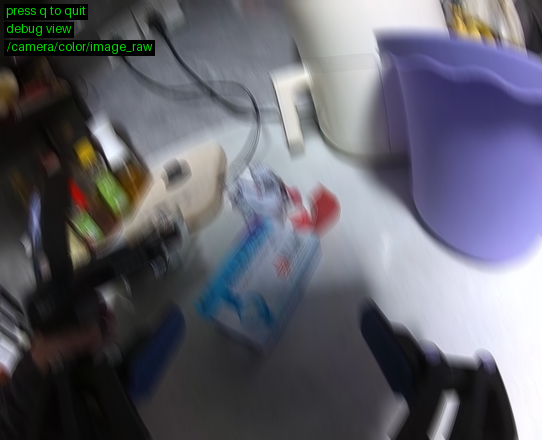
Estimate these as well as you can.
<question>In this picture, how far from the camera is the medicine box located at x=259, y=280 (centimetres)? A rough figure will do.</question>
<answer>17 centimeters</answer>
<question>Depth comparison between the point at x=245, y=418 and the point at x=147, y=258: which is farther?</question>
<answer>the point at x=147, y=258</answer>
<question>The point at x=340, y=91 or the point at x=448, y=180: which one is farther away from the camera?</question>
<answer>the point at x=340, y=91</answer>
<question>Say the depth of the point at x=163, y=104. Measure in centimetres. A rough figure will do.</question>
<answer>40 centimeters</answer>
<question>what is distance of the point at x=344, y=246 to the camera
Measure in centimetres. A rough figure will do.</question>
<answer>20 centimeters</answer>
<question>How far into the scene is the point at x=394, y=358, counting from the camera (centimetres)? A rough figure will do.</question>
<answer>7 centimeters</answer>
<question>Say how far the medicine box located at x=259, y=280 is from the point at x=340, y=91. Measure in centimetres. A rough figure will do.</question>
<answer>22 centimeters</answer>
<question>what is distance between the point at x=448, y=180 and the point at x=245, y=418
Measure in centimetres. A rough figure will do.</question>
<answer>21 centimeters</answer>
